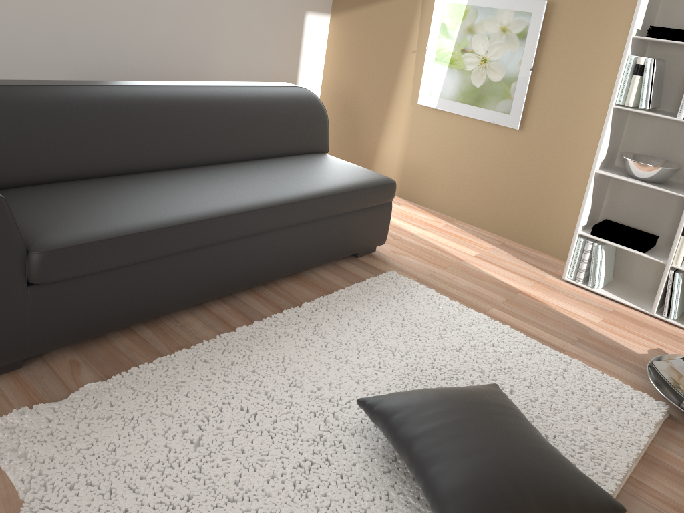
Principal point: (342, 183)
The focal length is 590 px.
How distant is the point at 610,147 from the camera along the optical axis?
3328 mm

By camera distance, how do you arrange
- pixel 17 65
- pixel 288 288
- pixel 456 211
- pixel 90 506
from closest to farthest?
1. pixel 90 506
2. pixel 288 288
3. pixel 17 65
4. pixel 456 211

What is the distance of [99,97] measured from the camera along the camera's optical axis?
2.66m

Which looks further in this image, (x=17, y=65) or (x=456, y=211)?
(x=456, y=211)

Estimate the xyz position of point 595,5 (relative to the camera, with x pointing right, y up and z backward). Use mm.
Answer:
(1492, 1049, -3461)

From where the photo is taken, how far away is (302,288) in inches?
114

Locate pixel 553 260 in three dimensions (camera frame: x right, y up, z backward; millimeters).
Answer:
(1353, -489, -3761)

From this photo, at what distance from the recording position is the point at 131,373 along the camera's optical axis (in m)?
2.05

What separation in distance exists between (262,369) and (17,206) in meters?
1.09

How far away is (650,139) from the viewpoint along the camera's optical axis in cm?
334

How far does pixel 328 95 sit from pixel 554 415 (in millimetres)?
3353

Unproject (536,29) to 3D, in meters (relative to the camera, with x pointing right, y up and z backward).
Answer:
(1.21, 0.97, -3.68)

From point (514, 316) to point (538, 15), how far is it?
189cm

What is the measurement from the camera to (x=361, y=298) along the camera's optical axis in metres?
2.81

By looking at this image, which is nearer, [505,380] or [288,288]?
[505,380]

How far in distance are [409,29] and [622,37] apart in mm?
1504

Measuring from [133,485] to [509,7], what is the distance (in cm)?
336

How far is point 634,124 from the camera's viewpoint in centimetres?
339

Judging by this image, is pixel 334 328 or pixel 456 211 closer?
pixel 334 328

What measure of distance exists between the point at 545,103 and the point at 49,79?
2982 mm

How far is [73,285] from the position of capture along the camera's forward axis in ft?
6.70

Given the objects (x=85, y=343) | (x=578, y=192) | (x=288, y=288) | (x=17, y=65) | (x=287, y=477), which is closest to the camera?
(x=287, y=477)

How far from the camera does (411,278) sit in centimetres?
318
